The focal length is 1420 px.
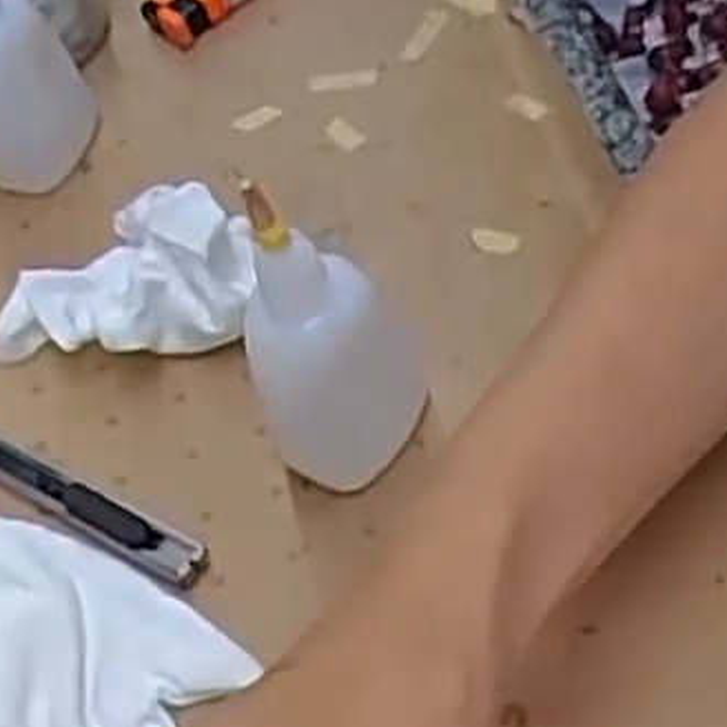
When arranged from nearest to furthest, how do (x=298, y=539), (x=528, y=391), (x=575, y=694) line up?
1. (x=528, y=391)
2. (x=575, y=694)
3. (x=298, y=539)

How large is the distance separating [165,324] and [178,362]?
0.012 meters

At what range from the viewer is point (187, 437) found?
0.402 metres

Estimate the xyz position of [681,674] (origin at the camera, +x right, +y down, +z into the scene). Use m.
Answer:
(0.075, 0.073, 0.335)

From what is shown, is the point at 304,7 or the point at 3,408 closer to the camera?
the point at 3,408

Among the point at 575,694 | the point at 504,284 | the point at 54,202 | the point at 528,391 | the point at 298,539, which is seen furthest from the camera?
the point at 54,202

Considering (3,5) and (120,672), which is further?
(3,5)

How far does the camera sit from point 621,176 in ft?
1.428

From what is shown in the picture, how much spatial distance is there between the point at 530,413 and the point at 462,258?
0.443 feet

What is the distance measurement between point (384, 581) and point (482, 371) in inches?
5.65

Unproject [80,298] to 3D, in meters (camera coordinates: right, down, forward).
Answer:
(-0.079, -0.019, 0.409)

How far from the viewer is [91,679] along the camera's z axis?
1.160ft

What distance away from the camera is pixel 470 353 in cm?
39.6

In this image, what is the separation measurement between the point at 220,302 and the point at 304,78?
10.8 centimetres

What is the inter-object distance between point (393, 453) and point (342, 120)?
4.98 inches

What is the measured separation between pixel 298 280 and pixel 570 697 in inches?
4.57

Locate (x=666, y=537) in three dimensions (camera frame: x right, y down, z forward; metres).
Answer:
(0.076, 0.043, 0.353)

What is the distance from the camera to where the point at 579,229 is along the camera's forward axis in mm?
416

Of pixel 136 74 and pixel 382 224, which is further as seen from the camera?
pixel 136 74

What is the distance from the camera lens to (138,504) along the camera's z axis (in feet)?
1.282

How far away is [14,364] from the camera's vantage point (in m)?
0.426

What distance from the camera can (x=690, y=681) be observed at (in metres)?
0.334

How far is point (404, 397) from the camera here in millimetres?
389
